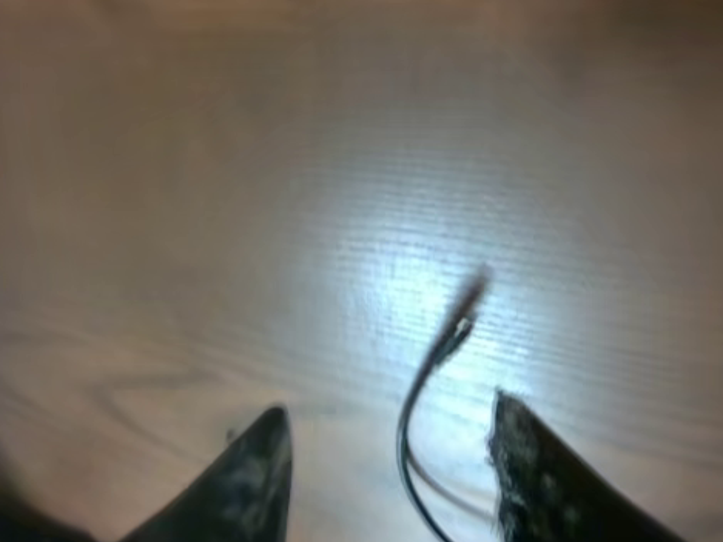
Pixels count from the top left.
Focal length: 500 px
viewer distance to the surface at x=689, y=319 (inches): 7
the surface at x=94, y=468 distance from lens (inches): 14
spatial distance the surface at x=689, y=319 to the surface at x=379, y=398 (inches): 5
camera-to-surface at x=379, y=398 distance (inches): 10
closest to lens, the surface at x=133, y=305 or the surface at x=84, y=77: surface at x=84, y=77
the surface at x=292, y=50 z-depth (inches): 8
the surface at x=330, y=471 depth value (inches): 11
